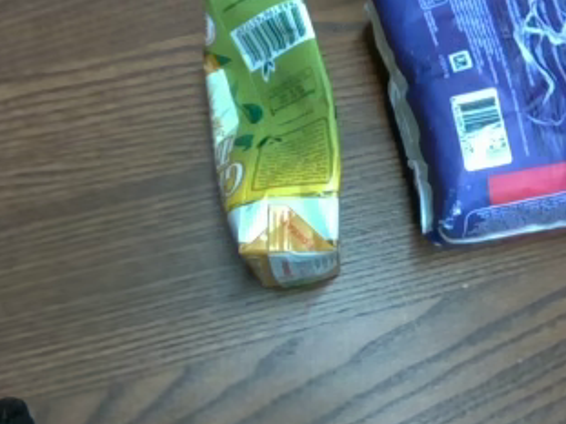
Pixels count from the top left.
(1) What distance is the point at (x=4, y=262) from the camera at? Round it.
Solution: 28 cm
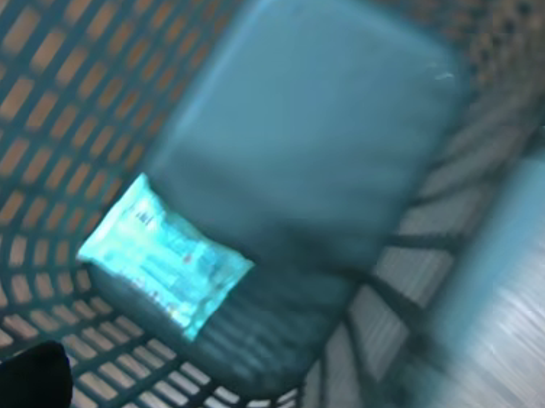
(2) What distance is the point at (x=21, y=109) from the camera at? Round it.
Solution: 32 cm
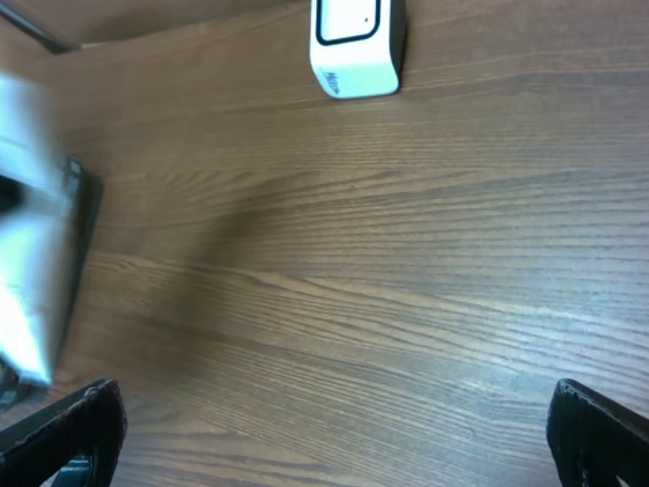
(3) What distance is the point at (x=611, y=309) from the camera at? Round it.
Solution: 32 cm
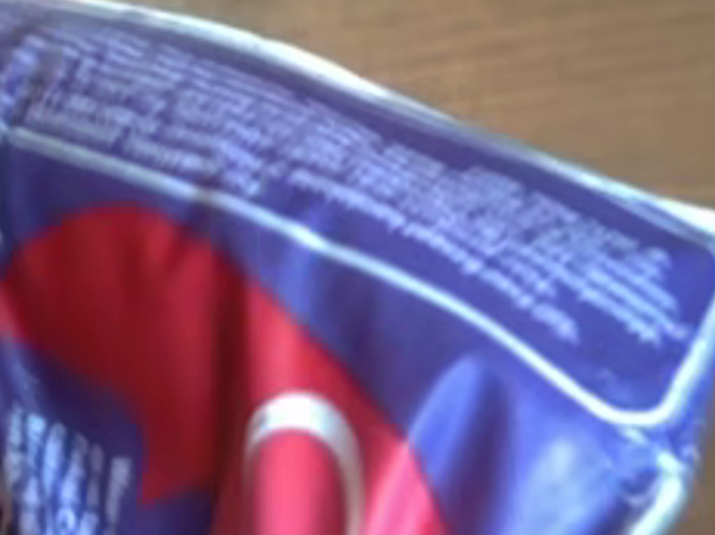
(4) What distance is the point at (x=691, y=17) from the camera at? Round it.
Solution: 50 cm
